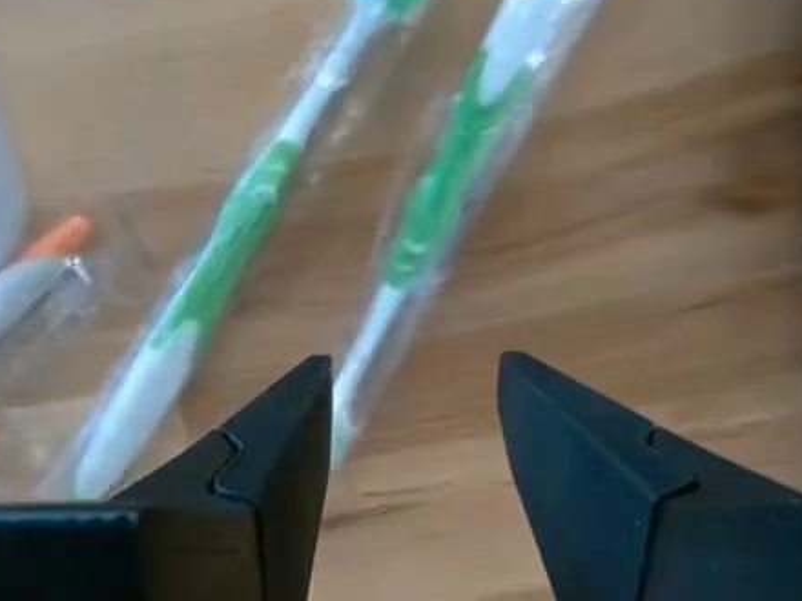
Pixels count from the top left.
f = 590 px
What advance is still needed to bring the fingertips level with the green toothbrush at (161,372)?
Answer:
4 centimetres
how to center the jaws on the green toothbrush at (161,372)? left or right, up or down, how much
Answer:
left: 7 centimetres, down: 2 centimetres
